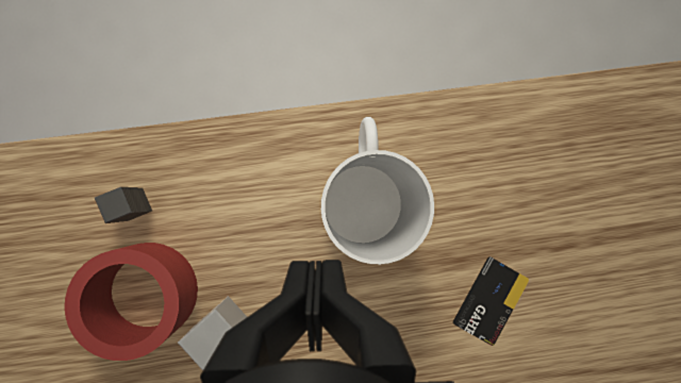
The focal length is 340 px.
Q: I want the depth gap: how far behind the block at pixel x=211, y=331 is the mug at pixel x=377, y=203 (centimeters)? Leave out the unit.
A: 5.3
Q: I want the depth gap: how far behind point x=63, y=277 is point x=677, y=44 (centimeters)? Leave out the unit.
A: 93.2
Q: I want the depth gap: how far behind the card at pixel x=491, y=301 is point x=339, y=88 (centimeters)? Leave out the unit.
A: 84.1
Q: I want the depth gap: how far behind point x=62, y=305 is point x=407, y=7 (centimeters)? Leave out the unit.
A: 88.1
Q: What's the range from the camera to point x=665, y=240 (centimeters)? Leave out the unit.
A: 39.4
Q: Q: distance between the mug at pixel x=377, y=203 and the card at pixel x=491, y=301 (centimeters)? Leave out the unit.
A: 16.9
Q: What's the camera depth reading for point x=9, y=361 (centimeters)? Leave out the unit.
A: 35.5
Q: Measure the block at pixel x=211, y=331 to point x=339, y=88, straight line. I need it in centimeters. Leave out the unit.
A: 103.7
